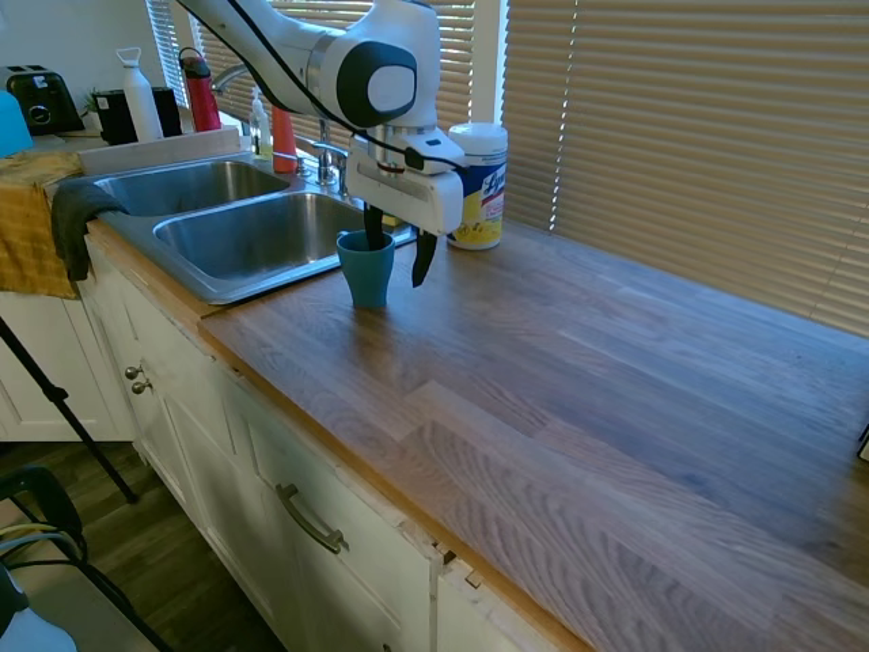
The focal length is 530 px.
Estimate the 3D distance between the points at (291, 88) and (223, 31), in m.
0.081
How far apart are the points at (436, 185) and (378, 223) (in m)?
0.160
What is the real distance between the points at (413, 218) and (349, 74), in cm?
20.6
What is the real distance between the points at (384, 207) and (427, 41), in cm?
21.4
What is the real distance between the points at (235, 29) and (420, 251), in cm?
32.5
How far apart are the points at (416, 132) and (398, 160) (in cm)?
3.9
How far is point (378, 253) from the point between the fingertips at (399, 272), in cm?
4.5
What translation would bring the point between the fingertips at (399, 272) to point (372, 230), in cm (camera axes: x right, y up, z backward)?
-3.9, 6.0, 0.8
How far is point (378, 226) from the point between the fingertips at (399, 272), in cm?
7.3
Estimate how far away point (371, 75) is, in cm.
53.2
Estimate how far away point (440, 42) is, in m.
0.608
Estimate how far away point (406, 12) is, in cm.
56.5
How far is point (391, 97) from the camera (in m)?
0.562
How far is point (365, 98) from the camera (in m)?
0.541
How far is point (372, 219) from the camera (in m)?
0.768
